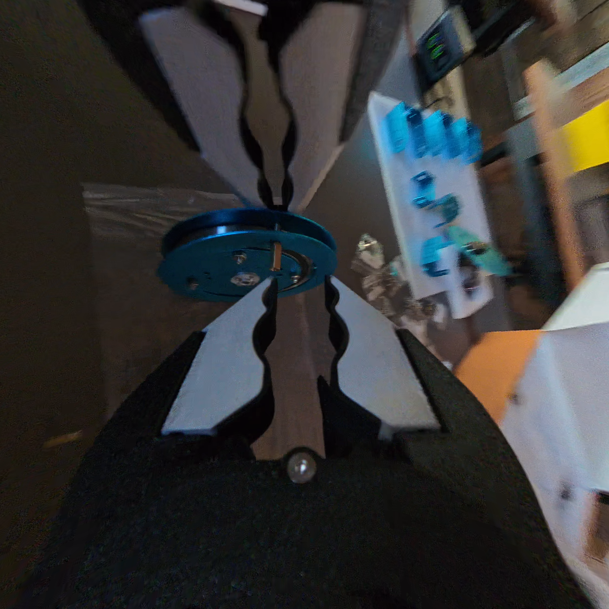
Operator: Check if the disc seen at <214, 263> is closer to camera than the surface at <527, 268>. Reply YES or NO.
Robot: YES
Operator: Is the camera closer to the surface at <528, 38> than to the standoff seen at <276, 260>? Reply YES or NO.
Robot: NO
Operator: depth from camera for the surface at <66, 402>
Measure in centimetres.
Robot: 16.8 cm
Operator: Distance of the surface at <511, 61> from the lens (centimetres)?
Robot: 300.6 cm
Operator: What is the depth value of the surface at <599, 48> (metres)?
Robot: 2.515 m
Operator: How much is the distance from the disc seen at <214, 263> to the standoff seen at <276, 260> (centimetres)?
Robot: 4.1 cm
